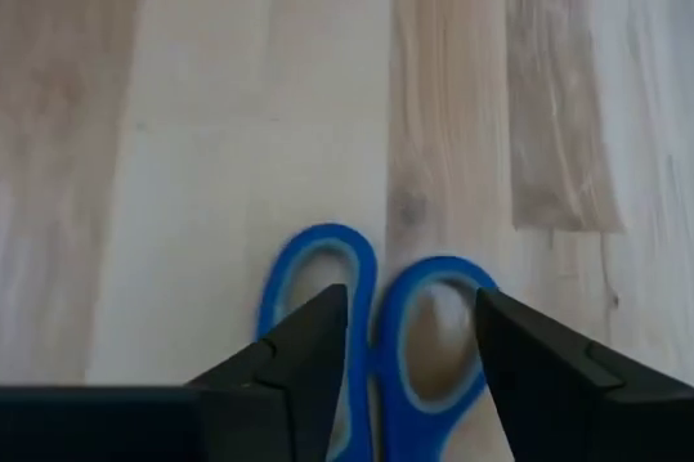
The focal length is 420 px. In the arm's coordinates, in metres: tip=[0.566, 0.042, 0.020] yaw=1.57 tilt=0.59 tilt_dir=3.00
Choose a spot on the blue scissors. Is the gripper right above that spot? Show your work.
Blue scissors: at (420, 421)
Where the gripper would land: (400, 307)
Offset right in the picture ≈ 0.006 m
Offset up in the picture ≈ -0.034 m
Picture right, in the arm's axes = (cos(yaw), sin(yaw)) = (cos(1.57), sin(1.57)) = (0.001, 1.000)
Picture up, in the arm's axes = (-sin(yaw), cos(yaw)) = (-1.000, 0.001)
Move = offset right × picture right + offset up × picture up = 0.006 × (0.001, 1.000) + (-0.034) × (-1.000, 0.001) = (0.034, 0.006) m
New position = tip + move = (0.566, 0.042) + (0.034, 0.006) = (0.600, 0.048) m
Length of the move = √(0.034² + 0.006²) = 0.035 m
Lined up (within 0.02 m)? 0.035 ≥ 0.02, so no
